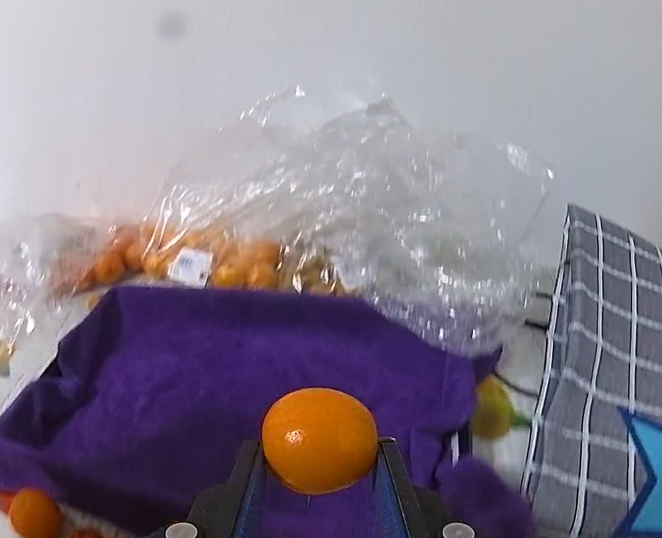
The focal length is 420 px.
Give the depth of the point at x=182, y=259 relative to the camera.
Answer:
approximately 0.447 m
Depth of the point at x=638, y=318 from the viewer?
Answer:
approximately 0.297 m
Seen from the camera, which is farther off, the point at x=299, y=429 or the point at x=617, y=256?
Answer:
the point at x=617, y=256
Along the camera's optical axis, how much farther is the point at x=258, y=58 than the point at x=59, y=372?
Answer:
approximately 0.145 m
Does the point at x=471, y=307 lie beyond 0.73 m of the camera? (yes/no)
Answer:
no
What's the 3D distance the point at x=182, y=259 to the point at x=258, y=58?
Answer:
approximately 0.250 m
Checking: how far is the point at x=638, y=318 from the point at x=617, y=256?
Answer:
approximately 0.068 m
